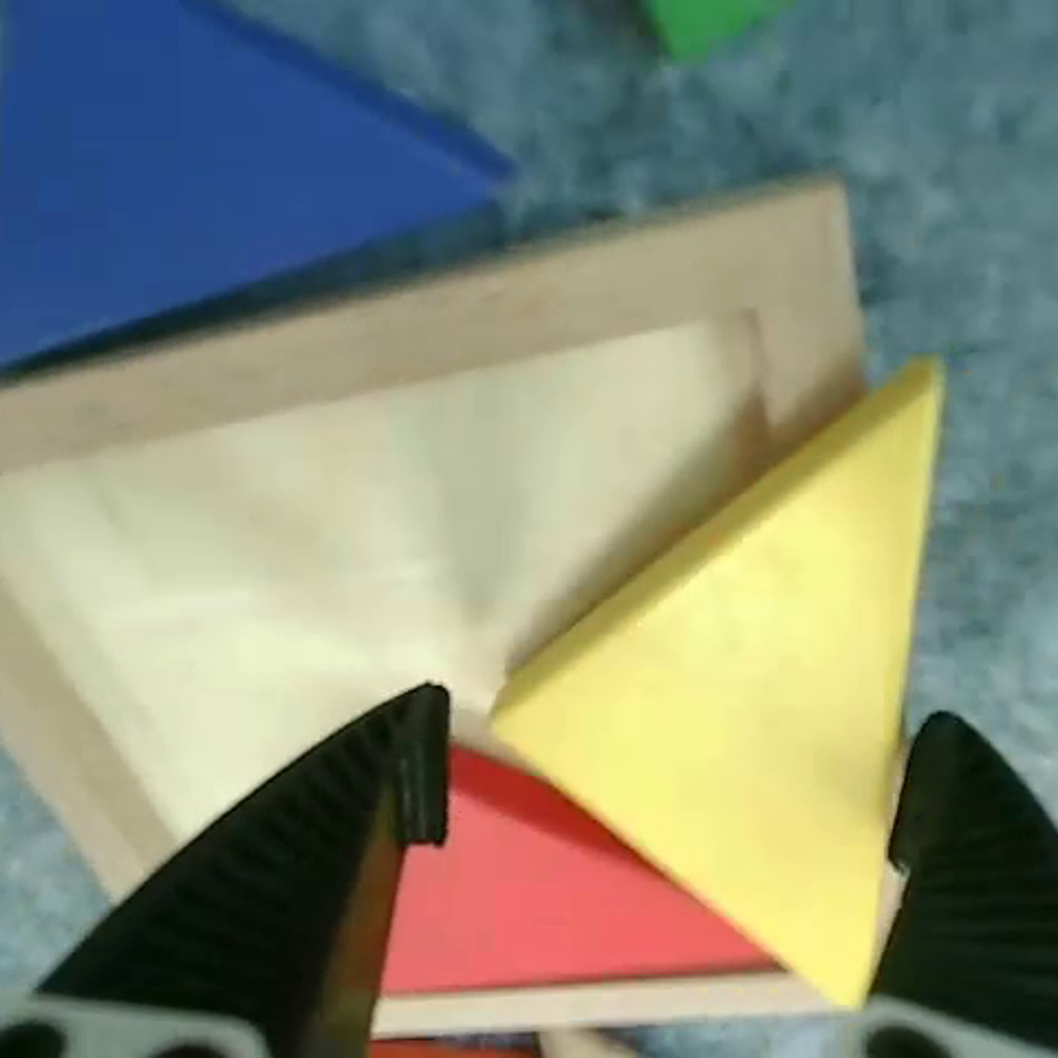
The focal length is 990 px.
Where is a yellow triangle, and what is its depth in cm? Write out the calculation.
Pixel: (719, 710)
Opposite edges: (553, 642), (903, 685)
Span in the image = sqrt((903 - 553)^2 + (685 - 642)^2) = 353 px
True span: about 3.8 cm
Depth = focal length * true span / span in the image = 990 * 3.8 / 353 = 10.7 cm
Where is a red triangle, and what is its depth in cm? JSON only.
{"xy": [532, 898], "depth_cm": 14.3}
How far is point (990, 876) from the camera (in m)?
0.089
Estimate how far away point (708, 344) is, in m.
0.101
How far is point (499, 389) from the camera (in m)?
0.107
